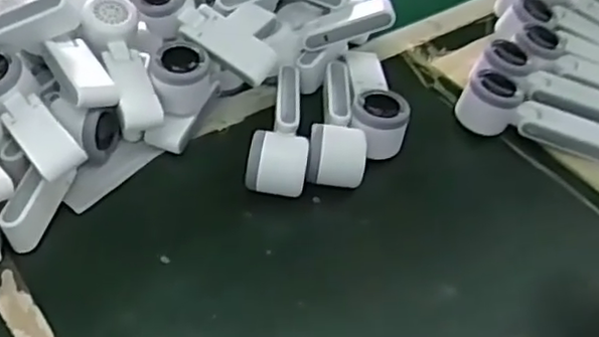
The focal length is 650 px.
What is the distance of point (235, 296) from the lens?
564 millimetres

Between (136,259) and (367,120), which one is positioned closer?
(136,259)

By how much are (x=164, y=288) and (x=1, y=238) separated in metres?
0.145

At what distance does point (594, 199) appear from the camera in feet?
2.234

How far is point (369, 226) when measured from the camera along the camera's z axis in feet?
1.961

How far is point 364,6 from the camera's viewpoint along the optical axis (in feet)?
2.388

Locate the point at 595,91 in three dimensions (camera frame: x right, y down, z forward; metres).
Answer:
(0.330, -0.087, 0.749)

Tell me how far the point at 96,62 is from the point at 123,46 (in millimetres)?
45

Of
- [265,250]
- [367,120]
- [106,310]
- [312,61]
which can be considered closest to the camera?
[106,310]

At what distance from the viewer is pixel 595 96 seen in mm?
743

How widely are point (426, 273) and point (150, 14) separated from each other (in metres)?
0.369

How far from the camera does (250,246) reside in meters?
0.591

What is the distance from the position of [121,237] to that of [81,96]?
0.136m

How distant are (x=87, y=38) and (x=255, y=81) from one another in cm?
17.9

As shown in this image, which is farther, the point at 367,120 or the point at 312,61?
the point at 312,61

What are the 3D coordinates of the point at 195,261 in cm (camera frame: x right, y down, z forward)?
(-9.1, 8.1, 57.2)

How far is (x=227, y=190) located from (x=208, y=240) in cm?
6.7

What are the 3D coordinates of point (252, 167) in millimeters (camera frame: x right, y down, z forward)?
(-44, -1, 605)

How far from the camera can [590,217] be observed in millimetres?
670

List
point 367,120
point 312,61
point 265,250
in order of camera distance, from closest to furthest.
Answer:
point 265,250, point 367,120, point 312,61

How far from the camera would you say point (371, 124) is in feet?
2.158

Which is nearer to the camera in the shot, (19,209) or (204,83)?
(19,209)

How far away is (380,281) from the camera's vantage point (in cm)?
57.4
